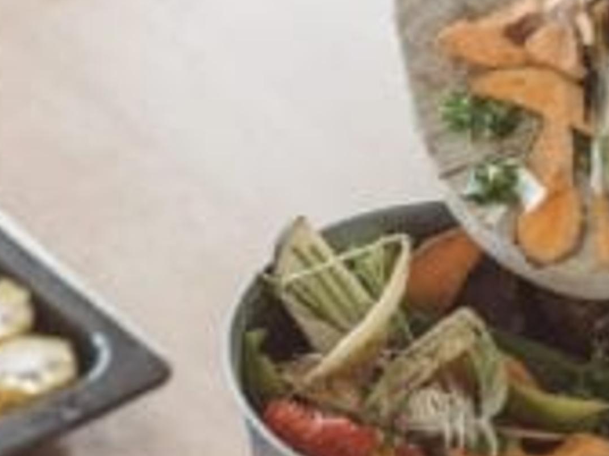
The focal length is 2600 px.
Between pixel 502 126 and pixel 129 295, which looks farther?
pixel 129 295

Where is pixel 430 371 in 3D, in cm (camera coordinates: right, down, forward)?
(6, 6, 115)

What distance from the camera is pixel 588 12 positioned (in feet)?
4.24

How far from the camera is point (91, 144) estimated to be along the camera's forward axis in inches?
69.5

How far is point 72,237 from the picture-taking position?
1683 millimetres

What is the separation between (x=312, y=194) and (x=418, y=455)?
0.59 metres

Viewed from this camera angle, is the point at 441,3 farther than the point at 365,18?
No

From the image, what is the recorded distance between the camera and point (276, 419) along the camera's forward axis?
1.13 metres

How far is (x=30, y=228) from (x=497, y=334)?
21.0 inches

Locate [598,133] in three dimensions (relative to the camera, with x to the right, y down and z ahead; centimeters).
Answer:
(14, -5, 124)

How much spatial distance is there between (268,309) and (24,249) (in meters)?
0.42

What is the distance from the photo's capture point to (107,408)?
4.83 ft

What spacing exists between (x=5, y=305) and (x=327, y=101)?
0.33 meters

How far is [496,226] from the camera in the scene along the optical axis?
1189mm

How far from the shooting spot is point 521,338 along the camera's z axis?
1.24 metres

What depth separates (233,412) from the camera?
5.03 ft

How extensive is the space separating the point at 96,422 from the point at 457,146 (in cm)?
36

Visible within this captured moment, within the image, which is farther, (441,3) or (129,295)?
(129,295)

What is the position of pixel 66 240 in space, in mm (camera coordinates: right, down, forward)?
(-153, 8, 1681)

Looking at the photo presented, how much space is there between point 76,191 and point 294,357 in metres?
0.54

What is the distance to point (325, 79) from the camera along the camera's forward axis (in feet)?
5.97
